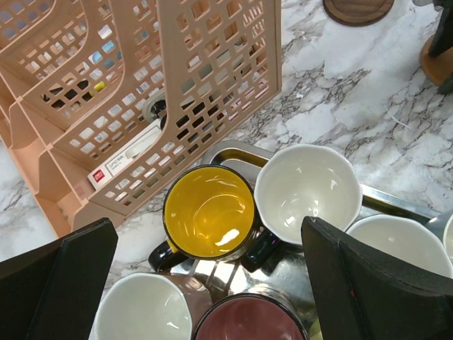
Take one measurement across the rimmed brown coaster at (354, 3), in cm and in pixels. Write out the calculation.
Actual span: about 8.6 cm
Edges: (323, 4), (392, 4)
Span in the image = 392 - 323 = 69 px
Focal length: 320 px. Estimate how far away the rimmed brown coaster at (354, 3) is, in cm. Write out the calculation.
Depth = focal length * actual span / span in the image = 320 * 8.6 / 69 = 39.9 cm
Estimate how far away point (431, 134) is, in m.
0.36
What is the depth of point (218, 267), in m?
0.36
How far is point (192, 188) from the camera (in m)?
0.33
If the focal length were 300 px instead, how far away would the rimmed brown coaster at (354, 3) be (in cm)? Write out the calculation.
Depth = focal length * actual span / span in the image = 300 * 8.6 / 69 = 37.4 cm
